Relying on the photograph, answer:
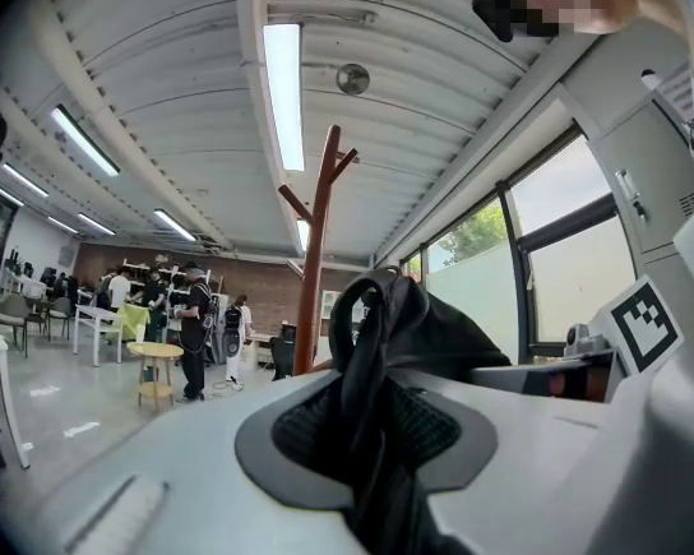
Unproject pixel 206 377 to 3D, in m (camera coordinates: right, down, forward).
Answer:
(-2.497, 1.730, 2.791)

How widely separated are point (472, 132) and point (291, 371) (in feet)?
9.80

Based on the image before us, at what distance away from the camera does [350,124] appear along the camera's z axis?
4.922 feet

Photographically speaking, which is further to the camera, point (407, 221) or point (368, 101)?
point (407, 221)

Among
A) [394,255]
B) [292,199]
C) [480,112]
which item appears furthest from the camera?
[394,255]

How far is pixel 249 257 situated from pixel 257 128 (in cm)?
341.6

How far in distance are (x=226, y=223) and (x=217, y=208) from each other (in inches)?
23.39

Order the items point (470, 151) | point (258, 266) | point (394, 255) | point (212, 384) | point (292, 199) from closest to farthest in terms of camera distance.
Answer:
point (292, 199), point (470, 151), point (212, 384), point (394, 255), point (258, 266)

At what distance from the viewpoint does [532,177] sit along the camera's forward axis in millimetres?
1179

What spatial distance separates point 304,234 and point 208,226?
2185mm

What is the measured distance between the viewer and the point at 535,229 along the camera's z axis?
1208mm

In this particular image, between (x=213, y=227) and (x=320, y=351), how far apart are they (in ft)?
11.68

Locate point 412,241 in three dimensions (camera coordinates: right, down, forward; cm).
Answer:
(113.2, -62.4, 317.5)

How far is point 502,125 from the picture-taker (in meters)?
1.03

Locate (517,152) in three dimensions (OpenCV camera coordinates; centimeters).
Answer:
(146.2, -110.7, 112.6)

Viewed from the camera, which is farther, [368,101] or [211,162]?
[211,162]

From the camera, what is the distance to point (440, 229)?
8.666 ft

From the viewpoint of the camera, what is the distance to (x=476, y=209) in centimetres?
194.2

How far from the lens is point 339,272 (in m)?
4.92

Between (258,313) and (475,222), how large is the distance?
4.74m

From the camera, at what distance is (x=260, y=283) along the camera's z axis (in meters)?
4.62

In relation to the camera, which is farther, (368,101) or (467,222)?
(467,222)

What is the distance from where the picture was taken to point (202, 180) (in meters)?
2.26
